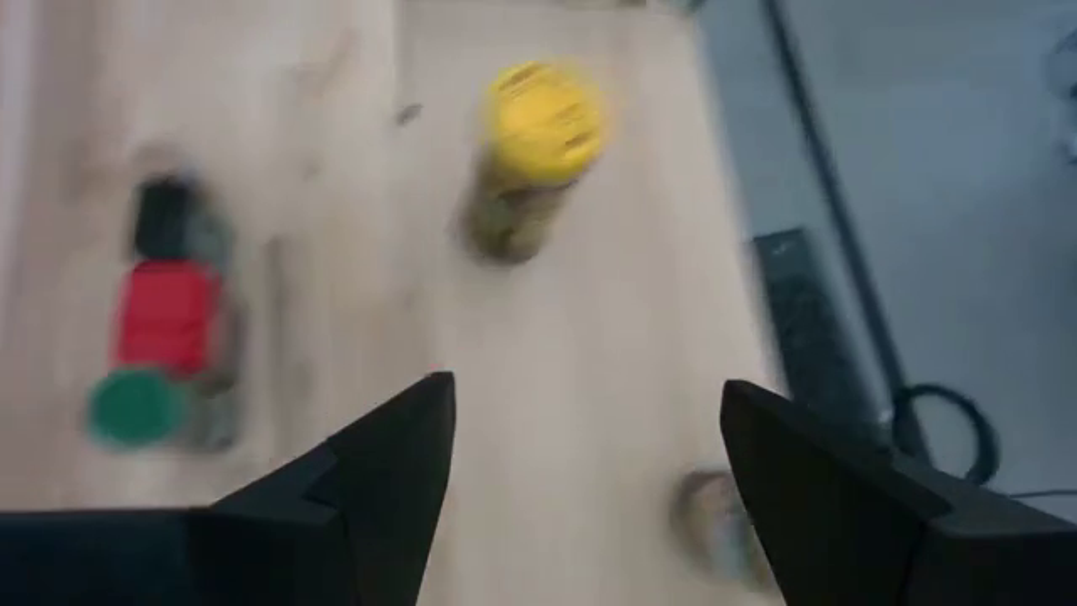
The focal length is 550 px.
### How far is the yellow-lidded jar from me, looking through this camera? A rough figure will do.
Around 20 cm

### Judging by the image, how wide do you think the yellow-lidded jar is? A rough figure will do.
Around 4 cm

